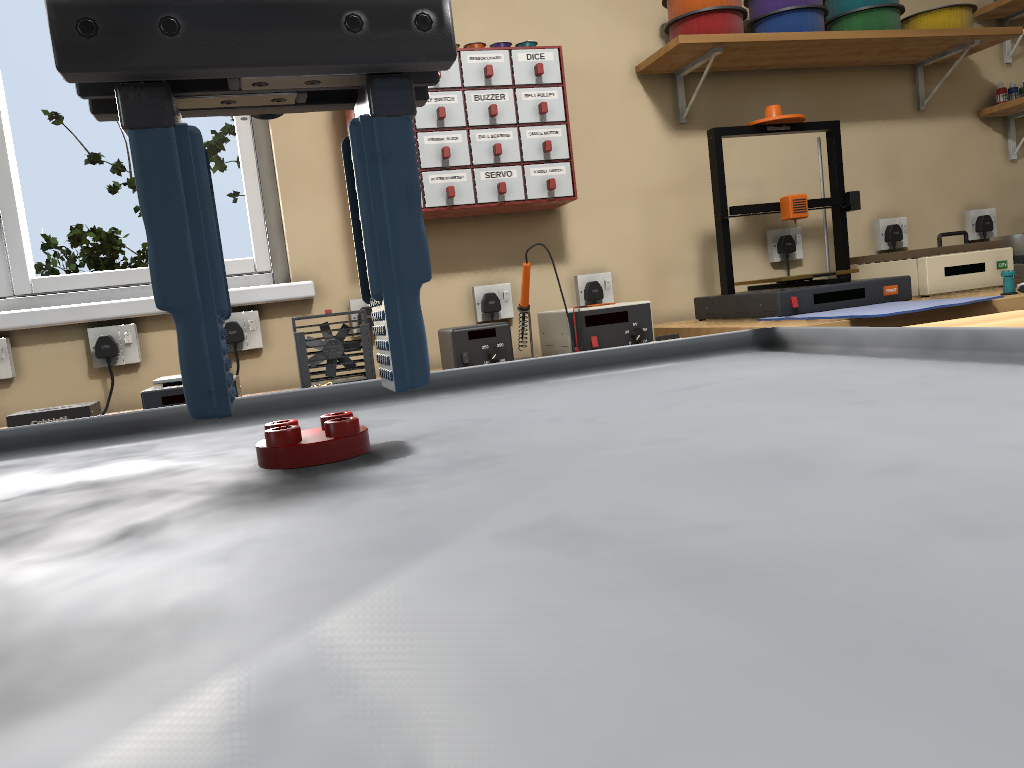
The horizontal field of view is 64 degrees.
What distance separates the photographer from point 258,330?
185.7cm

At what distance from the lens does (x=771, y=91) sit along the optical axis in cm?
221.0

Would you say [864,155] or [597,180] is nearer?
[597,180]

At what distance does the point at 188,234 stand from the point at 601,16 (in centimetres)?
208.1

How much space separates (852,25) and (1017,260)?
0.741 metres

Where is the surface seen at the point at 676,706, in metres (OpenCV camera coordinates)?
(0.015, 0.029, 0.074)

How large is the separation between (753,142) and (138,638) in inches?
91.15

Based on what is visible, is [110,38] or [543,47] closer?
[110,38]

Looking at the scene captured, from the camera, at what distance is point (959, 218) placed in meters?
2.411

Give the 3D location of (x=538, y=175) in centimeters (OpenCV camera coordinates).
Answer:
(6.1, -47.6, 187.1)

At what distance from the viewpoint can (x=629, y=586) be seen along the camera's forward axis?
0.344 ft

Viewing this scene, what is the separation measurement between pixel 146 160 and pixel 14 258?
194.4cm

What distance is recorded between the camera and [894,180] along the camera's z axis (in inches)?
92.08

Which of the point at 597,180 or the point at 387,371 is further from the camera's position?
the point at 597,180

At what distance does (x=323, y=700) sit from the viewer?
8.3 centimetres

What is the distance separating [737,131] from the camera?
1.873 meters

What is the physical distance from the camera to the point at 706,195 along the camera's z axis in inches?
85.67

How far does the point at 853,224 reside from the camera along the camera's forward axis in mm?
2310

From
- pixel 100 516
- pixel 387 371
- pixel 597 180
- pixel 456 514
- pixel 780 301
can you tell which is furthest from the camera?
pixel 597 180

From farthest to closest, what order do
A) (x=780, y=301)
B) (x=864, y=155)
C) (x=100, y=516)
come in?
(x=864, y=155), (x=780, y=301), (x=100, y=516)

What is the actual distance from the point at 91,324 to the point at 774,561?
1931mm

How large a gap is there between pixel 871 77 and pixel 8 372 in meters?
2.302

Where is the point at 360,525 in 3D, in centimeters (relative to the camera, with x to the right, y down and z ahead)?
(-2.8, 2.6, 15.1)
